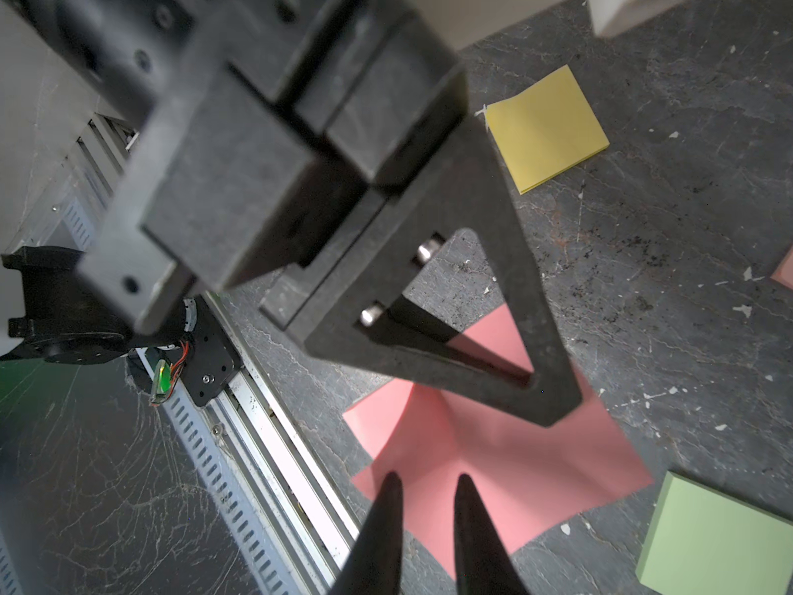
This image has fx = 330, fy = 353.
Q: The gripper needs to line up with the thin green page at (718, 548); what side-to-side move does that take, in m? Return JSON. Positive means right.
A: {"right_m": 0.199}
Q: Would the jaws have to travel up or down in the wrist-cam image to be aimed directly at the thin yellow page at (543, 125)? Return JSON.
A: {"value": "up"}
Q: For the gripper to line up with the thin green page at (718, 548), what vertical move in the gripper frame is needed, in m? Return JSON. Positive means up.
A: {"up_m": -0.161}
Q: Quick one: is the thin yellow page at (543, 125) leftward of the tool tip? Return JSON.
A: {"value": false}
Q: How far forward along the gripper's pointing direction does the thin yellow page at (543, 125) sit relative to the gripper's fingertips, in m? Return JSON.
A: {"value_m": 0.255}
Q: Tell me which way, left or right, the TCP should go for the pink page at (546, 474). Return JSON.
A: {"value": "right"}
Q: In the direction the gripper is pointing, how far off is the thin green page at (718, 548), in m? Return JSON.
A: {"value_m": 0.074}
